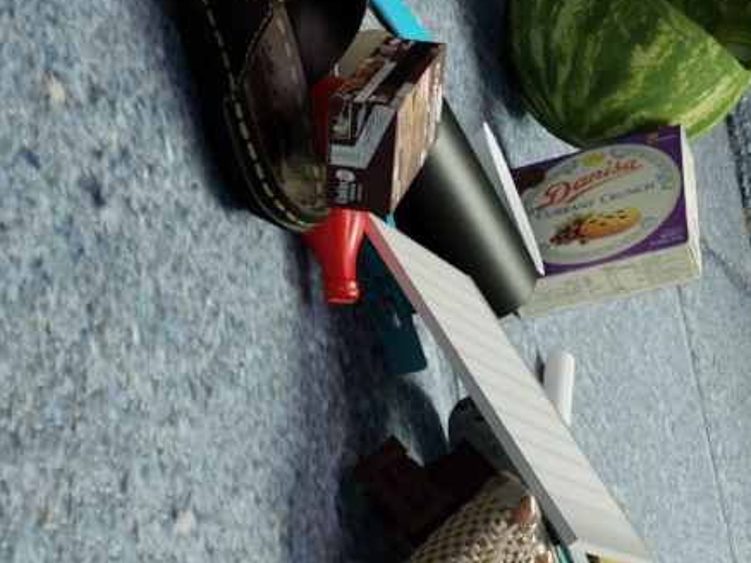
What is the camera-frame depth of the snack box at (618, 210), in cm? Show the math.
Opposite edges: (679, 127), (523, 317)
Actual span across the line of sight ≈ 18.8 cm
Span in pixels = sqrt((679 - 523)^2 + (317 - 127)^2) = 246 px
Focal length ≈ 1580 px
Distance from the camera = focal length * actual span / span in pixels = 1580 * 18.8 / 246 = 120.7 cm
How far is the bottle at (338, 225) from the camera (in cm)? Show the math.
Opposite edges: (340, 79), (331, 305)
Actual span across the line of sight ≈ 11.6 cm
Span in pixels = sqrt((340 - 331)^2 + (305 - 79)^2) = 226 px
Distance from the camera = focal length * actual span / span in pixels = 1580 * 11.6 / 226 = 81.1 cm
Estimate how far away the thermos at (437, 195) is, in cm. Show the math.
Opposite edges: (355, 39), (512, 314)
Actual span across the line of sight ≈ 18.8 cm
Span in pixels = sqrt((512 - 355)^2 + (314 - 39)^2) = 317 px
Distance from the camera = focal length * actual span / span in pixels = 1580 * 18.8 / 317 = 93.7 cm
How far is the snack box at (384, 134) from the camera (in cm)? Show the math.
Opposite edges: (396, 36), (363, 212)
Actual span across the line of sight ≈ 8.8 cm
Span in pixels = sqrt((396 - 363)^2 + (212 - 36)^2) = 179 px
Distance from the camera = focal length * actual span / span in pixels = 1580 * 8.8 / 179 = 77.7 cm
